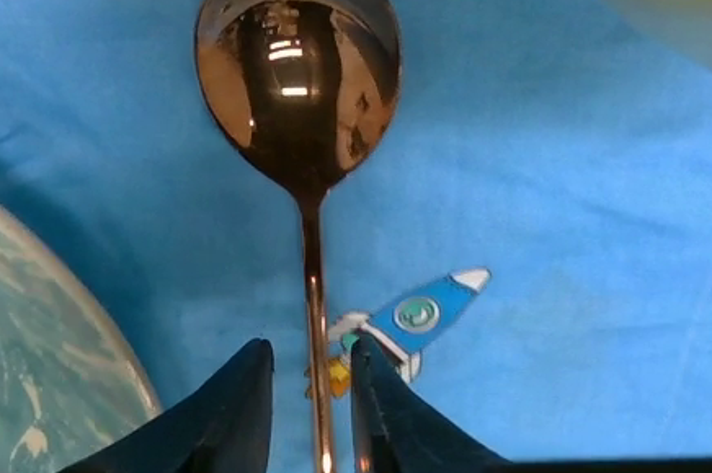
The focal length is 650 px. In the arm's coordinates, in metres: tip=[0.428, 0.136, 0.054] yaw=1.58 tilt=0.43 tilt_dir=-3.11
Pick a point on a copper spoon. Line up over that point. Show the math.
Copper spoon: pixel (299, 59)
Where the gripper would land: (312, 319)
Error right in the image ≈ 0.000 m
Error up in the image ≈ 0.064 m
Image right, in the arm's axes = (cos(yaw), sin(yaw)) = (cos(1.58), sin(1.58)) = (-0.009, 1.000)
Image up, in the arm's axes = (-sin(yaw), cos(yaw)) = (-1.000, -0.009)
Move = error right × image right + error up × image up = 0.000 × (-0.009, 1.000) + 0.064 × (-1.000, -0.009) = (-0.064, -0.001) m
Target = tip + move = (0.428, 0.136) + (-0.064, -0.001) = (0.364, 0.135) m
Distance to move = √((-0.064)² + (-0.001)²) = 0.064 m
Lined up to begin with (within 0.02 m)? 0.064 ≥ 0.02, so no
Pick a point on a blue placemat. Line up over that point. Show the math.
Blue placemat: pixel (626, 217)
Where the gripper would land: (312, 319)
Error right in the image ≈ 0.073 m
Error up in the image ≈ 0.025 m
Image right, in the arm's axes = (cos(yaw), sin(yaw)) = (cos(1.58), sin(1.58)) = (-0.009, 1.000)
Image up, in the arm's axes = (-sin(yaw), cos(yaw)) = (-1.000, -0.009)
Move = error right × image right + error up × image up = 0.073 × (-0.009, 1.000) + 0.025 × (-1.000, -0.009) = (-0.026, 0.073) m
Target = tip + move = (0.428, 0.136) + (-0.026, 0.073) = (0.402, 0.209) m
Distance to move = √((-0.026)² + 0.073²) = 0.077 m
Lined up to begin with (within 0.02 m)? 0.077 ≥ 0.02, so no
